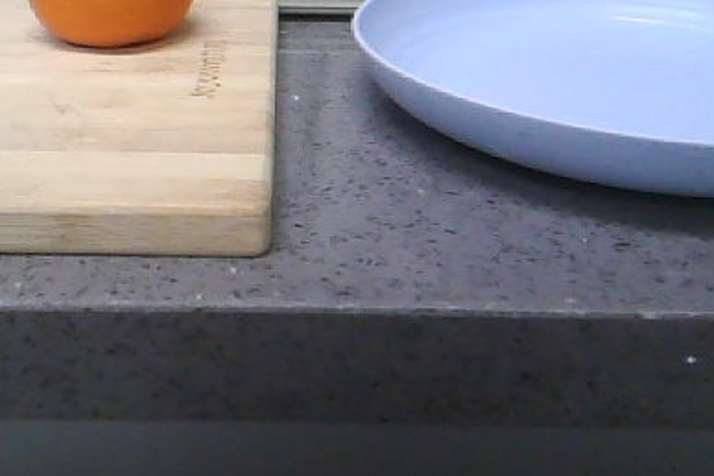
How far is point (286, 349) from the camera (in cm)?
24.8
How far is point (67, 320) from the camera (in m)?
0.24
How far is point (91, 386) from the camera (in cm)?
25.4
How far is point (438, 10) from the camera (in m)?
0.44
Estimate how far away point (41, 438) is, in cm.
28.6
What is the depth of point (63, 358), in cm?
25.0
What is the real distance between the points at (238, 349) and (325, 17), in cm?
27.1
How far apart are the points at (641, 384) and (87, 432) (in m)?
0.17
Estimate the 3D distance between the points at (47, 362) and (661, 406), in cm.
17.1
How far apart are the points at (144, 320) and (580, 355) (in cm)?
11.9
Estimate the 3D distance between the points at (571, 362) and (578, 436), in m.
0.05
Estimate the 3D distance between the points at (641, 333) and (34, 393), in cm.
16.7
